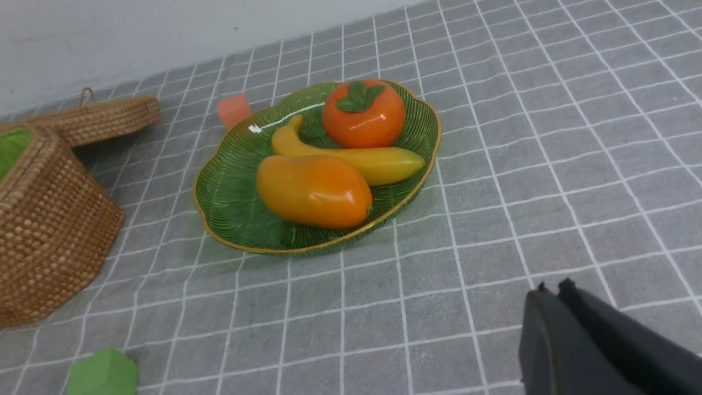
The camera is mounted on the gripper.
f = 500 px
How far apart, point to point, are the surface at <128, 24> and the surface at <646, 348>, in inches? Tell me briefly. From the surface at <128, 24> to the surface at <646, 348> it is 33.5in.
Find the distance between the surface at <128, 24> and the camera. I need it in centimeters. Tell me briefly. The surface at <128, 24> lies at roughly 76.9cm from the camera.
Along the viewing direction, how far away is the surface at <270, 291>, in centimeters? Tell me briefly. From the lens, the surface at <270, 291> is about 42.8cm away.
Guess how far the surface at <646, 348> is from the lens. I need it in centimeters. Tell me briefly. The surface at <646, 348> is at a depth of 8.7cm.
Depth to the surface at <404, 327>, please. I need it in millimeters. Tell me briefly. Seen from the camera, the surface at <404, 327> lies at a depth of 370mm.
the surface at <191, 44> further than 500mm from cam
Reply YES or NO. YES
